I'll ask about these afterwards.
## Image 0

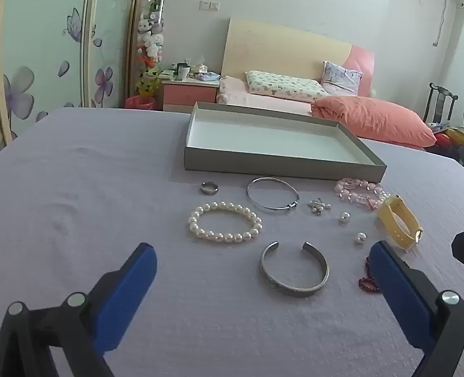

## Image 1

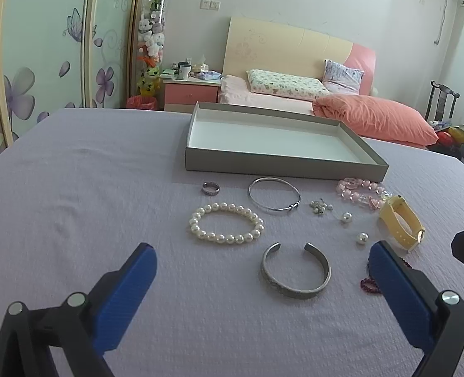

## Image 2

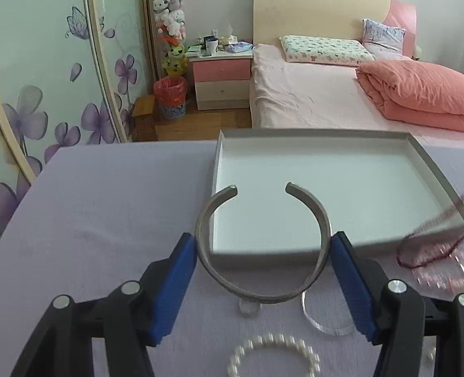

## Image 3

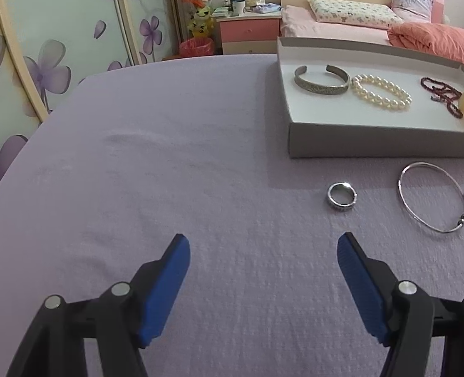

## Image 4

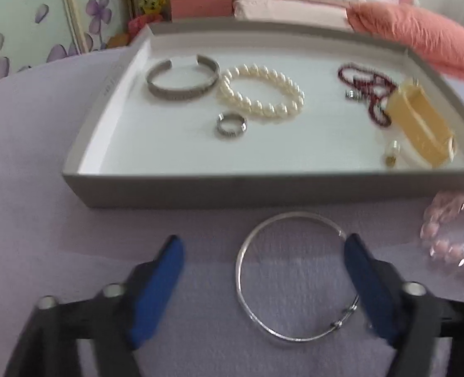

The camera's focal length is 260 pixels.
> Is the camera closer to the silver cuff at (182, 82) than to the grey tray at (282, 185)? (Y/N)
N
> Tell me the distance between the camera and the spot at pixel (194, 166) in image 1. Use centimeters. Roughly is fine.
The spot at pixel (194, 166) in image 1 has a depth from the camera of 34 cm.
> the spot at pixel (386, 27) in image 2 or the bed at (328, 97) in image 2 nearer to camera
Depth-wise, of the spot at pixel (386, 27) in image 2 and the bed at (328, 97) in image 2, the nearer is the bed at (328, 97) in image 2.
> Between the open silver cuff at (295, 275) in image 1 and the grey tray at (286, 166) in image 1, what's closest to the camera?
Depth-wise, of the open silver cuff at (295, 275) in image 1 and the grey tray at (286, 166) in image 1, the nearer is the open silver cuff.
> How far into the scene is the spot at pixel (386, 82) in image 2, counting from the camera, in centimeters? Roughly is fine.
The estimated depth of the spot at pixel (386, 82) in image 2 from the camera is 99 cm.
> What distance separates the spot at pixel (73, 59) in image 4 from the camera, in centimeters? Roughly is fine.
The spot at pixel (73, 59) in image 4 has a depth from the camera of 27 cm.
